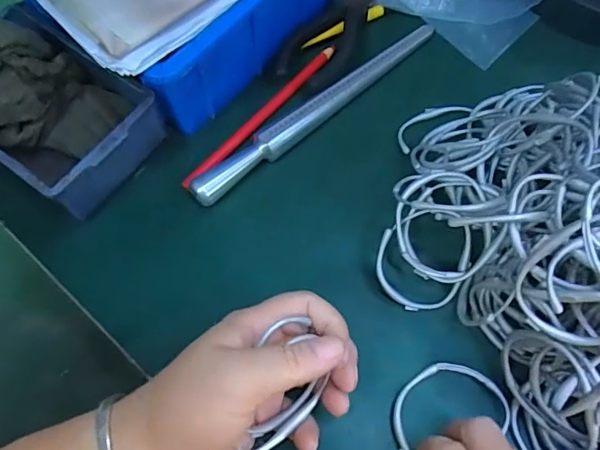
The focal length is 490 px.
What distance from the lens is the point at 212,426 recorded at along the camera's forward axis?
20.7cm

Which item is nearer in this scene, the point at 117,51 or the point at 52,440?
the point at 52,440

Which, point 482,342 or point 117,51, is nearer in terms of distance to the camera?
point 117,51

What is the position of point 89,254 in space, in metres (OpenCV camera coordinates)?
(-0.146, 0.020, 0.339)

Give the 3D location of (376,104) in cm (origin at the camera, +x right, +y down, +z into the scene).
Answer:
(6.0, -9.4, 38.5)

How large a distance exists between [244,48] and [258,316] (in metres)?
0.205

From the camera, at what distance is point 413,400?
0.980 feet

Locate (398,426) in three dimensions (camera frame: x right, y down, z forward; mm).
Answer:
(59, 120, 292)

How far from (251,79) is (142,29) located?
112mm

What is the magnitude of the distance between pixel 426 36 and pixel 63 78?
0.940ft

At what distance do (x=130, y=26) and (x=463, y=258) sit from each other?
9.79 inches

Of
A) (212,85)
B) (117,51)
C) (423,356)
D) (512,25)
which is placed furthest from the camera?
(512,25)

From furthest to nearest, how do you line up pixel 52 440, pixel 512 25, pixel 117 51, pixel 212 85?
pixel 512 25 > pixel 212 85 > pixel 117 51 > pixel 52 440

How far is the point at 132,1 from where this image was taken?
290mm

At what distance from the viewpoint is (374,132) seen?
37.7cm

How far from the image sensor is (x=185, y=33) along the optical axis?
301mm

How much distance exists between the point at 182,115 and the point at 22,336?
3.241 feet

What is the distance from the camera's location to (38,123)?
0.332 meters

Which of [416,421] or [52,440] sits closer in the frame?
[52,440]

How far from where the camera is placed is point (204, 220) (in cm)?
34.6

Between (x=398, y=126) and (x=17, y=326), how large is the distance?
106.6 centimetres

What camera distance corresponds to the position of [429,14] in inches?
16.29

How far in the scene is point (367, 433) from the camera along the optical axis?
29.4 centimetres
